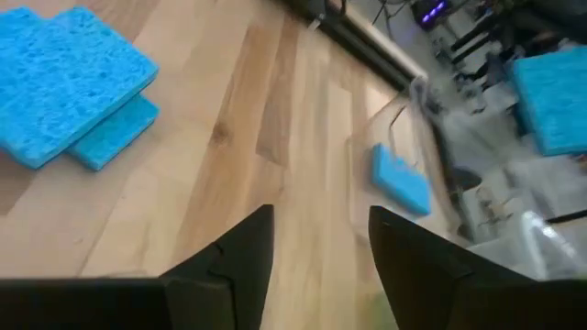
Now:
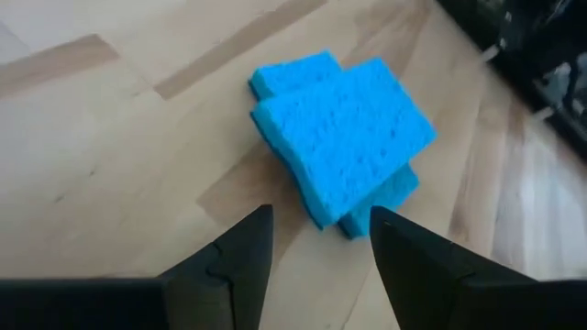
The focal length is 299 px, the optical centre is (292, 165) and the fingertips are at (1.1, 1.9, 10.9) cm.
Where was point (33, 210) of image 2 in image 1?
out of view
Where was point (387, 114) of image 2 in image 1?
[94, 58]
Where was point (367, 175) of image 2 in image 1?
[72, 116]
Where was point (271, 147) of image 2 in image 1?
out of view
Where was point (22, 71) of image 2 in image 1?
out of view
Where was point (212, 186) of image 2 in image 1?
out of view
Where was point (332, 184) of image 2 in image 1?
[28, 132]
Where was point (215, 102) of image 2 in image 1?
out of view
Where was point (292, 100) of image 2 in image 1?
out of view
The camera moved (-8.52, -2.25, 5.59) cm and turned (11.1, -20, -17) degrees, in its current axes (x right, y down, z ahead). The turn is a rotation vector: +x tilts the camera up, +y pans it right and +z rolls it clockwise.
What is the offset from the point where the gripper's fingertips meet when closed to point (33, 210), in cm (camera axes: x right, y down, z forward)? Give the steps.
Match in image 1: out of view, so can't triangulate
Depth by eye: about 10.4 cm
Right of the camera = (x - centre x) * depth / focal length = (33 - 292) * 10.4 / 299 = -9.0 cm
Down from the camera = (y - centre y) * depth / focal length = (210 - 165) * 10.4 / 299 = 1.6 cm
Offset = (right, down, depth) - fingertips = (-9.0, 1.6, 10.4) - (1.1, 1.9, 10.9) = (-10.1, -0.3, -0.5) cm
If I closed now, would that point be between the fingertips? no
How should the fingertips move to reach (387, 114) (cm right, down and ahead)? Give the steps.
Match in image 1: (94, 58)
Lens distortion: small
Without the rotation = (94, 58) rotated by (-11.1, 20, 17) degrees = (249, 99)
Parallax in x = 249 - 387 = -138 px
Pixels from centre = 249 - 292 = -43 px
Depth = (focal length * move right - pixels from centre * move ahead) / parallax = (299 * (-8.52) - (-43) * 5.59) / (-138) = (-2547.48 - (-240.37)) / (-138) = -2307.11 / (-138) = 16.7 cm
Right of the camera = (x - centre x) * depth / focal length = (387 - 292) * 16.7 / 299 = 5.3 cm
Down from the camera = (y - centre y) * depth / focal length = (114 - 165) * 16.7 / 299 = -2.8 cm
Offset = (right, down, depth) - fingertips = (5.3, -2.8, 16.7) - (1.1, 1.9, 10.9) = (4.2, -4.7, 5.8) cm
If I closed now, would that point be between the fingertips? no
